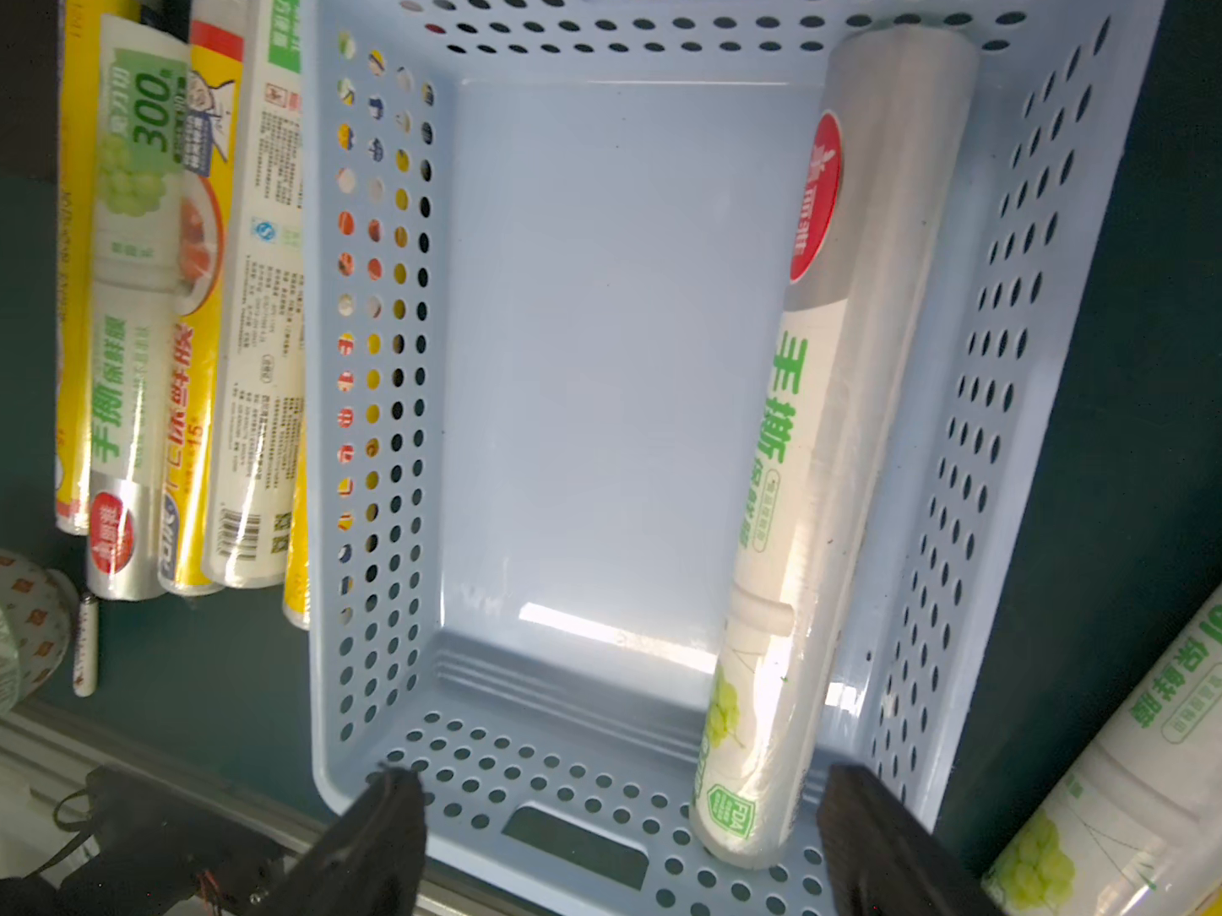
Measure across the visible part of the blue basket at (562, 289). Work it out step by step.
Actual size ≈ 25.3 cm
Edges: (311, 493), (1027, 493)
Apparent size = 1027 − 311 = 716 px
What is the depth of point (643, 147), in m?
0.245
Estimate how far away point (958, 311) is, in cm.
22.0
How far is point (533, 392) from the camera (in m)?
0.281
